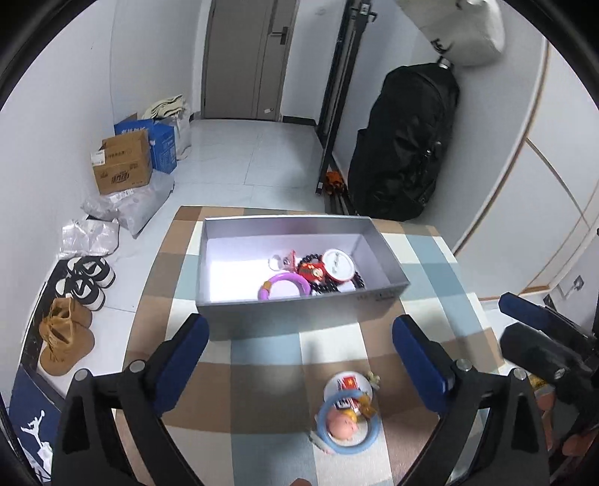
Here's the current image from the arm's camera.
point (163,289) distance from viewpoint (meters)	0.21
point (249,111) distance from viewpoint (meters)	2.05
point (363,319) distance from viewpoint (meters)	0.22
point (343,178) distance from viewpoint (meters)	1.22
